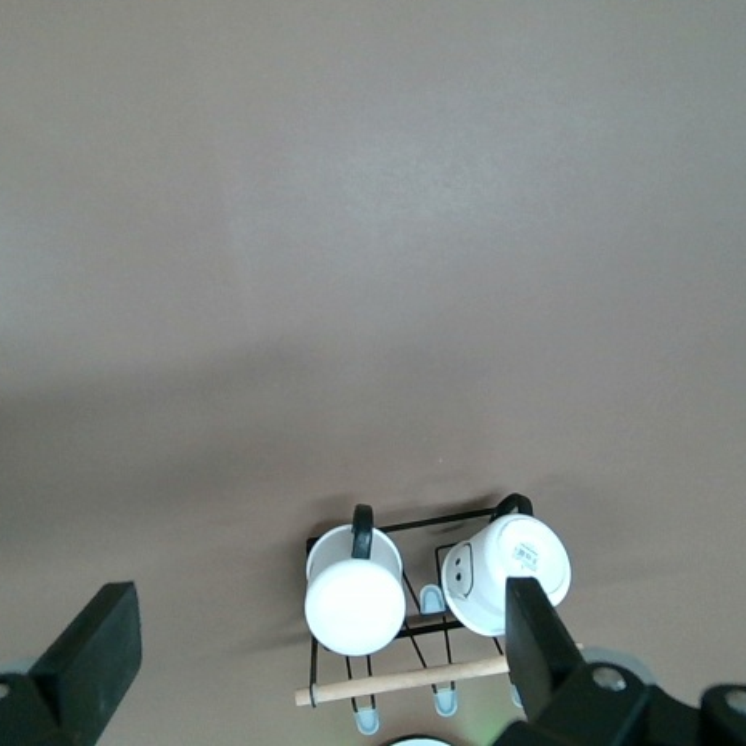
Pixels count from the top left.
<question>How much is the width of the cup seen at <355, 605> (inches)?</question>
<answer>I'd estimate 3.2 inches.</answer>
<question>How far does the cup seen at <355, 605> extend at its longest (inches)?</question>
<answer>around 4.9 inches</answer>
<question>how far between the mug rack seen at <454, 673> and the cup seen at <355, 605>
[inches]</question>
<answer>The distance is about 4.1 inches.</answer>
